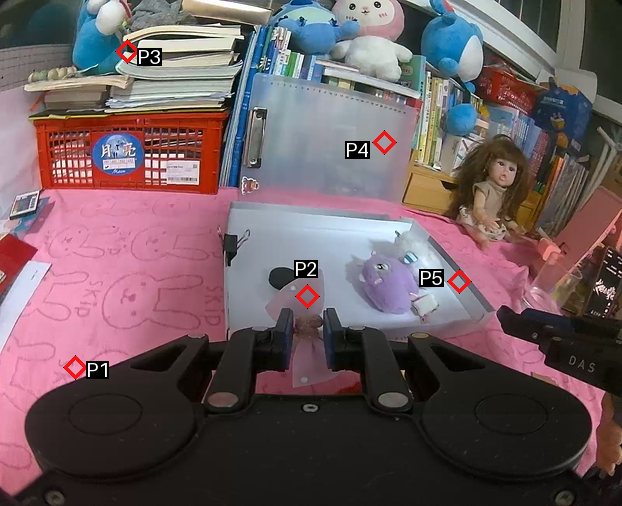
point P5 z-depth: 35.2 centimetres
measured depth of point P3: 31.1 centimetres
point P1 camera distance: 16.3 centimetres
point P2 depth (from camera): 15.7 centimetres
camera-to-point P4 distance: 50.7 centimetres
